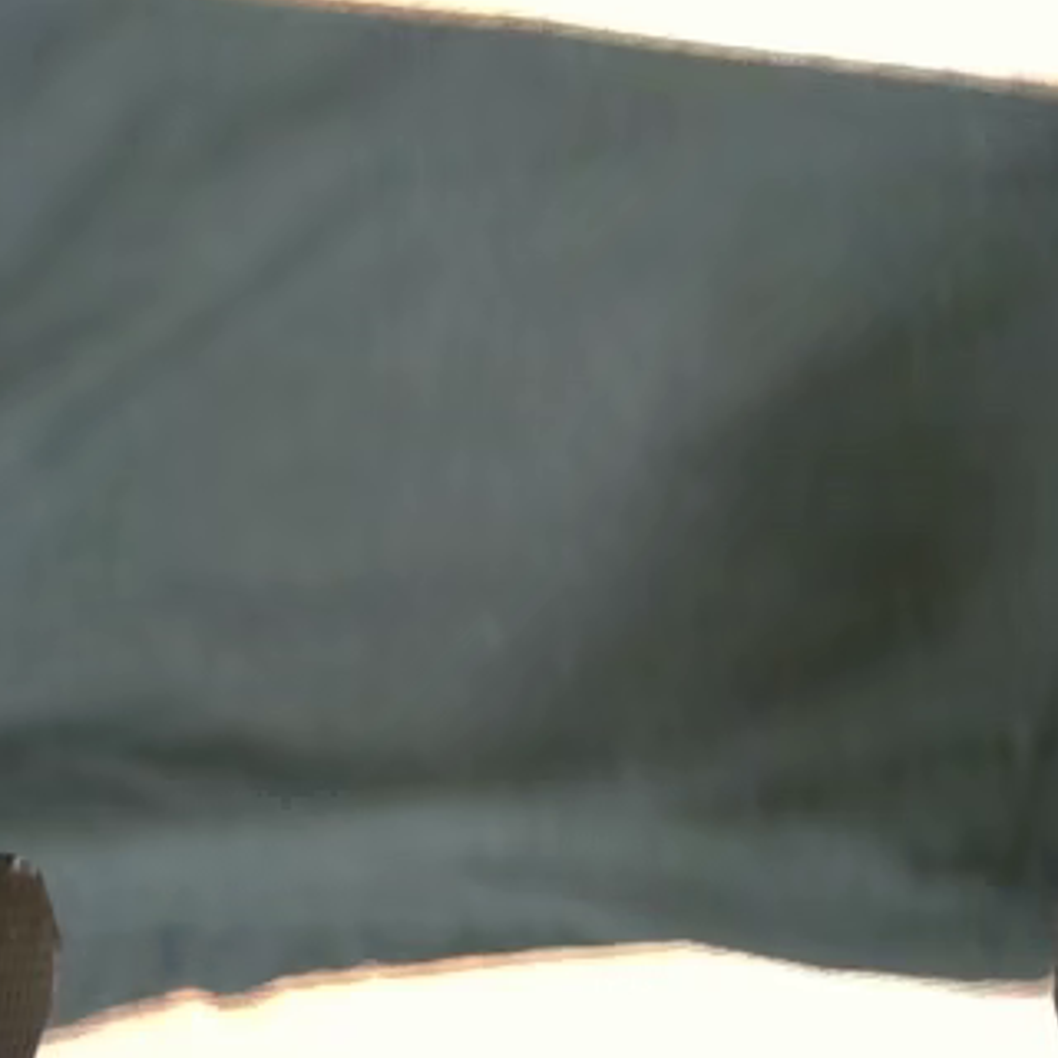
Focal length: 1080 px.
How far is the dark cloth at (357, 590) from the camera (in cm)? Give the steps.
Physical size ≈ 28.7 cm
Edge pixels: (314, 968), (423, 22)
Size in the image = sqrt((423 - 314)^2 + (968 - 22)^2) = 952 px
Distance = focal length * physical size / size in the image = 1080 * 28.7 / 952 = 32.6 cm
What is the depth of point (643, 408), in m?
0.283
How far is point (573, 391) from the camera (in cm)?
28.7
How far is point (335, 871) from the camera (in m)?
0.339
